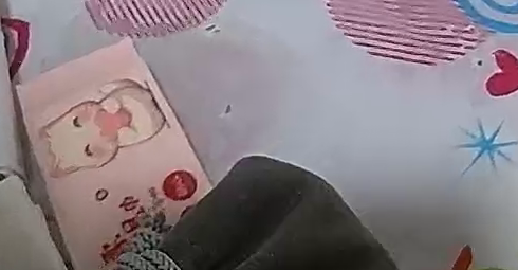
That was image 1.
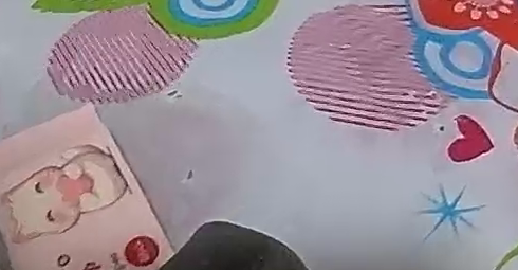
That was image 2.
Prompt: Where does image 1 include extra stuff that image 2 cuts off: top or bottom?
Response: bottom

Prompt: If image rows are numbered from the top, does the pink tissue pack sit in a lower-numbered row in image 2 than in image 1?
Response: no

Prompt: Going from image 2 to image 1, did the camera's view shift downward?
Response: yes

